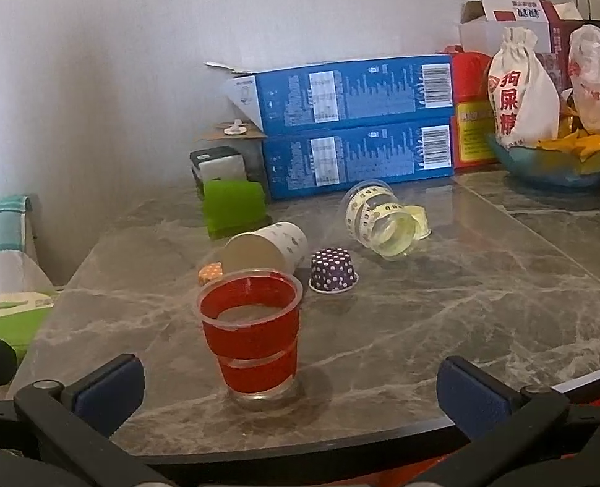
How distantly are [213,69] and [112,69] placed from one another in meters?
0.22

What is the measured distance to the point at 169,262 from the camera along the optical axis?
0.58 meters

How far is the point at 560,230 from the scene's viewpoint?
49.7 cm

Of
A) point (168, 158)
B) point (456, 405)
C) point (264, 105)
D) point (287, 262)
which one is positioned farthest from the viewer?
point (168, 158)

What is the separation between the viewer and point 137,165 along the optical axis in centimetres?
95.7

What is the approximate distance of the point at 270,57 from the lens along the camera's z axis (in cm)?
91.0

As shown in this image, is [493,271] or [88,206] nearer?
[493,271]

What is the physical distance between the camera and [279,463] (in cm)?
26.9

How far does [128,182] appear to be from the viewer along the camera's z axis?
0.97 m

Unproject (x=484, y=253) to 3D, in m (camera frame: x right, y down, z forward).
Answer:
(0.203, 0.010, 0.478)

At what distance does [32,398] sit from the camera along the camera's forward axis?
79 mm

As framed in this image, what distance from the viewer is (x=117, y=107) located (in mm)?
907

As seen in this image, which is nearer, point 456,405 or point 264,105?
point 456,405

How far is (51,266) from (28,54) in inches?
20.06

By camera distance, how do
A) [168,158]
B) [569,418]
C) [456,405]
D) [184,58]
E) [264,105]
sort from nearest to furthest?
1. [569,418]
2. [456,405]
3. [264,105]
4. [184,58]
5. [168,158]

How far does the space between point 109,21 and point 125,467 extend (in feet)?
3.29

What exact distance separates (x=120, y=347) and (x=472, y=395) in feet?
1.22

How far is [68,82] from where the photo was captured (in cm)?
87.2

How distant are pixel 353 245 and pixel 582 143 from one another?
349mm

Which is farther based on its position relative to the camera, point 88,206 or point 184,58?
point 88,206

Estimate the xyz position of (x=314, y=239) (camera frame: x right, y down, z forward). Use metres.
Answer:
(0.018, -0.005, 0.584)

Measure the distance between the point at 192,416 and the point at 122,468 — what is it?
271mm

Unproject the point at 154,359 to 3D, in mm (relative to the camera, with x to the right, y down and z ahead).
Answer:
(-128, 102, 381)
